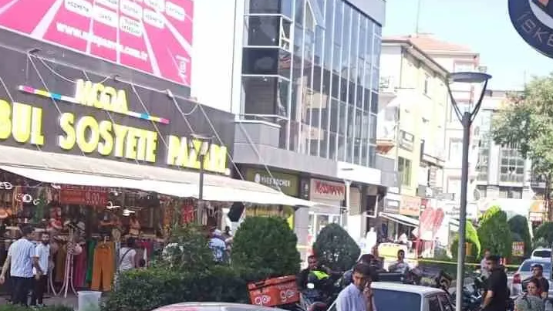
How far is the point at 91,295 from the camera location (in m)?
18.2

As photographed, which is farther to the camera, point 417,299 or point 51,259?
point 51,259

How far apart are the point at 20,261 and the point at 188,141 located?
44.4ft

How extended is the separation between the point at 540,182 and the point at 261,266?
150ft

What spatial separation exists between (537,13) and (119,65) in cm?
2332

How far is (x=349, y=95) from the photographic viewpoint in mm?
44702

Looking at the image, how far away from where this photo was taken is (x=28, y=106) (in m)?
24.9

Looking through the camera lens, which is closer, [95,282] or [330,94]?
[95,282]

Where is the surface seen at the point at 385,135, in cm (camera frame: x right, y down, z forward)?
(600, -112, 5390)

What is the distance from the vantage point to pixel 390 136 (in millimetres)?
54167

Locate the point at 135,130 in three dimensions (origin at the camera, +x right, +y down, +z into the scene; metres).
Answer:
(-4.00, -0.70, 28.97)

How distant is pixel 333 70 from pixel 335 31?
1.75 m

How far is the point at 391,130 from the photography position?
178 ft

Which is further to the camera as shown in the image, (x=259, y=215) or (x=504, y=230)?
(x=504, y=230)

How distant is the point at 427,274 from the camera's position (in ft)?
80.7

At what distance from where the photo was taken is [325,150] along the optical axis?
42.6 m

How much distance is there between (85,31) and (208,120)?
642cm

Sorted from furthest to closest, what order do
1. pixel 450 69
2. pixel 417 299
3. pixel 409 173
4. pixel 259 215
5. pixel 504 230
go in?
pixel 450 69
pixel 409 173
pixel 504 230
pixel 259 215
pixel 417 299

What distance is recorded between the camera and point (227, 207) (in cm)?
3433

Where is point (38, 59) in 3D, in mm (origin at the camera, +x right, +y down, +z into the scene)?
(-5842, -2333, 25503)

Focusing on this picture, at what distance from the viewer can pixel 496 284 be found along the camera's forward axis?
48.6 feet

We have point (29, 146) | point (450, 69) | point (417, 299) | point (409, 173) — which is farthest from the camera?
point (450, 69)

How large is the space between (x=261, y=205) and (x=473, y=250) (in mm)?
9340
